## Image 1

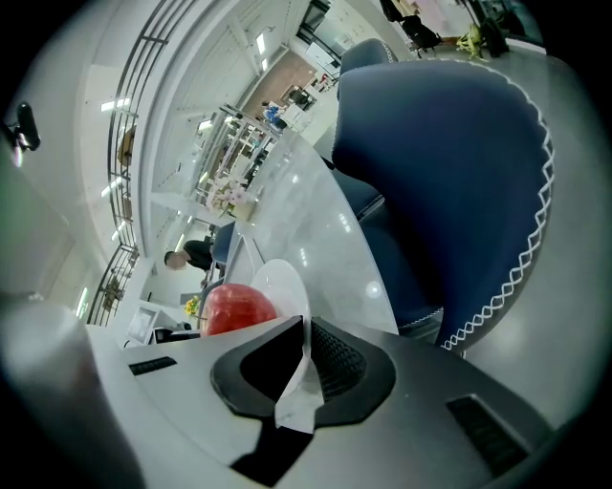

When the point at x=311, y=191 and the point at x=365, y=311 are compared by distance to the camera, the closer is the point at x=365, y=311.
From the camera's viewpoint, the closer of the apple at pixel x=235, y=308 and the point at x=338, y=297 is the apple at pixel x=235, y=308.
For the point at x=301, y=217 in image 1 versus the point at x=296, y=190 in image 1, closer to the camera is the point at x=301, y=217 in image 1.
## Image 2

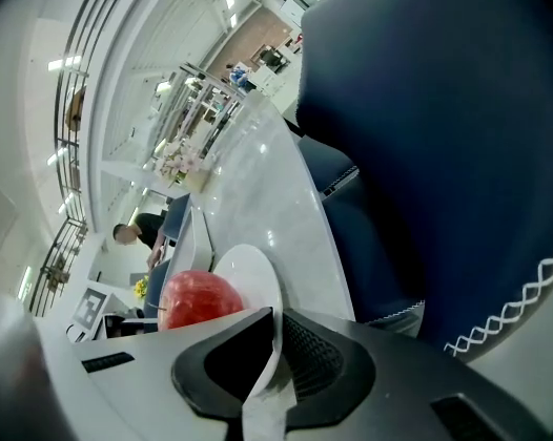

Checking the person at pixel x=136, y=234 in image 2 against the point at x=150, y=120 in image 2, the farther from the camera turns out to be the point at x=150, y=120 in image 2.
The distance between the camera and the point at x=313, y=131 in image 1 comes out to 316.2 centimetres.
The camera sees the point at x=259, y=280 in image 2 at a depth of 13.3 centimetres.
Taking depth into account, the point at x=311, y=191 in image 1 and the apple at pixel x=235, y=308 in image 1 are 22.5 centimetres apart.
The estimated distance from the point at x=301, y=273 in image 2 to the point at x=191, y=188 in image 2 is 58.8 centimetres.
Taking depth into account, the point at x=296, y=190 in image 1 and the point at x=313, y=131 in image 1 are 406.6 centimetres apart.
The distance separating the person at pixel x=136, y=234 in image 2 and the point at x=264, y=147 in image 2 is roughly 187.0 centimetres.
